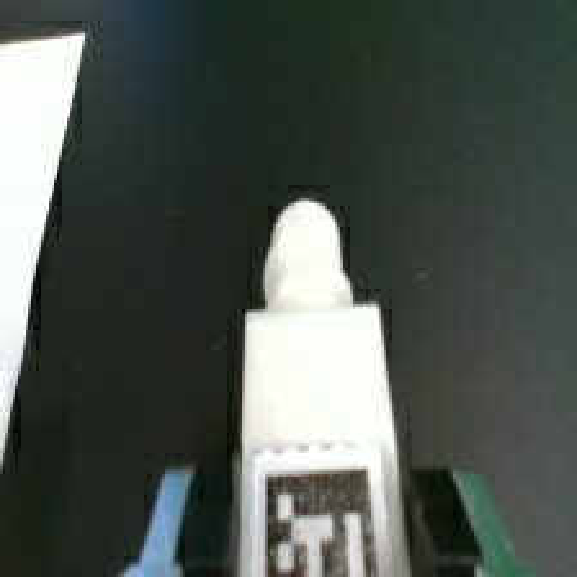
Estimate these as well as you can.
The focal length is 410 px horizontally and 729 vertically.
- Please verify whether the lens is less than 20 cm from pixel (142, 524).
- yes
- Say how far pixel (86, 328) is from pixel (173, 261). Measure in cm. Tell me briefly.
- ~2.9 cm
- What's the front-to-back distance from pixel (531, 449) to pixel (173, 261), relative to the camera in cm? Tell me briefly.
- About 2.5 cm.
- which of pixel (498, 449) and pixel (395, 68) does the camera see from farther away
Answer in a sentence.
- That's pixel (395, 68).
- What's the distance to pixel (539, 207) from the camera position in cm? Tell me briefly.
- Roughly 14.5 cm from the viewpoint.
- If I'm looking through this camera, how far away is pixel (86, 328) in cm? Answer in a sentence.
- The camera is 12.6 cm from pixel (86, 328).
